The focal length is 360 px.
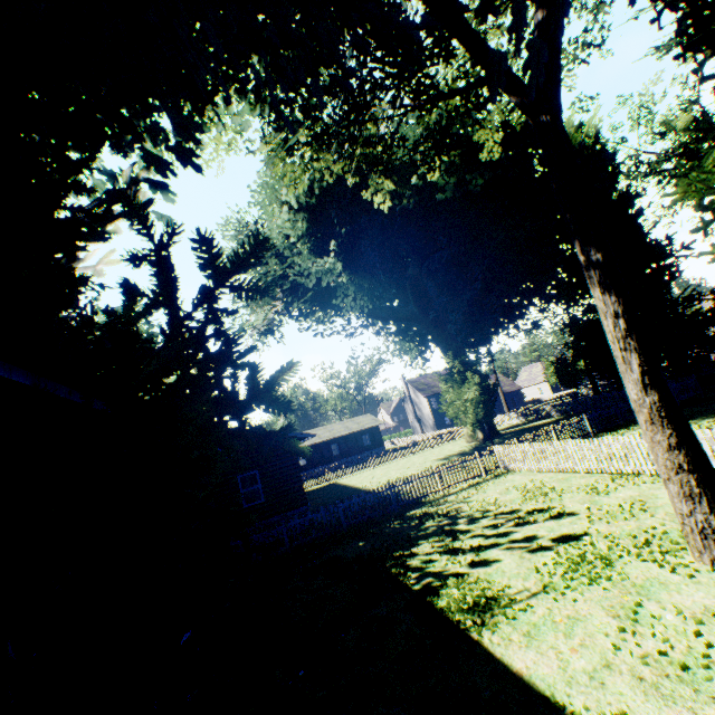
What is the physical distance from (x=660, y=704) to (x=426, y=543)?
760cm

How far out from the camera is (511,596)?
698cm

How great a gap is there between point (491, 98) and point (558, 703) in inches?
272

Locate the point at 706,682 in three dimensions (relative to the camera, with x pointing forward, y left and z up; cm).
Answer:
(411, -401, -373)

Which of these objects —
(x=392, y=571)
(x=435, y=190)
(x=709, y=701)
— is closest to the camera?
(x=709, y=701)

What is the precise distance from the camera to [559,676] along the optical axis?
15.7 feet

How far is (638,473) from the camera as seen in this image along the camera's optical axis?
38.7 ft

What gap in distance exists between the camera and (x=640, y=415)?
6781 mm

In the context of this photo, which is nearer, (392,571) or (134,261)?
(134,261)

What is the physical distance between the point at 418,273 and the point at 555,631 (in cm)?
2758

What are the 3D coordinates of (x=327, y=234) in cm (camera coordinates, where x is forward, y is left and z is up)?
(2659, 220, 918)

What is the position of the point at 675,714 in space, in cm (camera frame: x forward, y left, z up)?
(385, -343, -385)

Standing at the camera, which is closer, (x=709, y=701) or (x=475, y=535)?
(x=709, y=701)

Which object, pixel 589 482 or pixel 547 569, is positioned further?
pixel 589 482

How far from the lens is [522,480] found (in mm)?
15258

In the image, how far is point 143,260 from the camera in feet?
6.49

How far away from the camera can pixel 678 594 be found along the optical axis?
5652mm

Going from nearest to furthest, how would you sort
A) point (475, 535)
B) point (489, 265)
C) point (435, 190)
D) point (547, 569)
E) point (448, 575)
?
point (547, 569) → point (448, 575) → point (475, 535) → point (435, 190) → point (489, 265)

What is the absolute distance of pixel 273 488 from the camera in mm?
18516

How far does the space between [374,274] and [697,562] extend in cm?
2324

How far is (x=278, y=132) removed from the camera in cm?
868

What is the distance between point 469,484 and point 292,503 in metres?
9.05

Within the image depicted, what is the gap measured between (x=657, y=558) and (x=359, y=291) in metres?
22.2
